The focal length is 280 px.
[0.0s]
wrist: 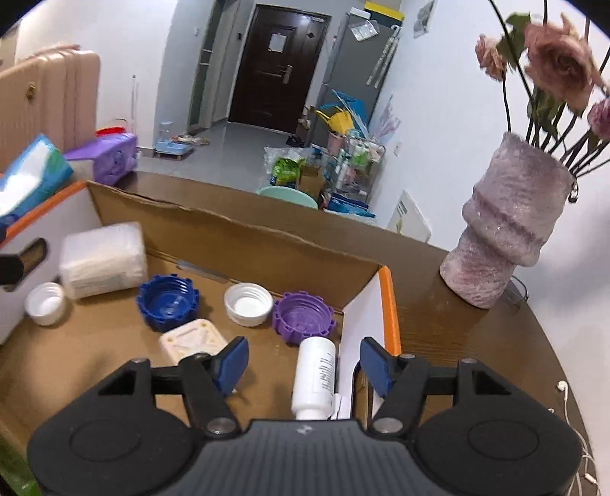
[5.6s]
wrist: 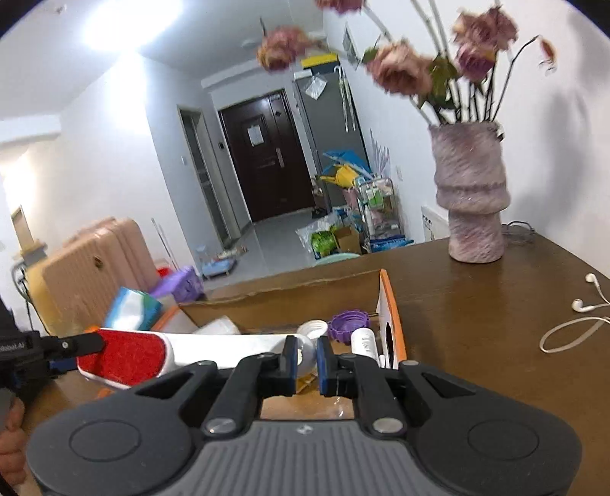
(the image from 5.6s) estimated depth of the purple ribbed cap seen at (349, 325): 35.0 centimetres.
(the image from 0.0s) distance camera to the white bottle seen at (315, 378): 18.8 centimetres.
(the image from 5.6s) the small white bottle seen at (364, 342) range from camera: 30.6 centimetres.
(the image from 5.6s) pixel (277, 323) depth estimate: 40.6 centimetres.
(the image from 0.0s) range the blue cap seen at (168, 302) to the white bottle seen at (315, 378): 13.7 centimetres.
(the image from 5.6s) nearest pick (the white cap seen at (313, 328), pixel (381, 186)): The white cap seen at (313, 328).
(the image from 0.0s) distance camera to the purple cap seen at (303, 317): 24.0 centimetres.
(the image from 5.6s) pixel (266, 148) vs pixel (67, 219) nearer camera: Pixel (67, 219).
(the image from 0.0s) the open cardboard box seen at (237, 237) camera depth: 24.2 centimetres.
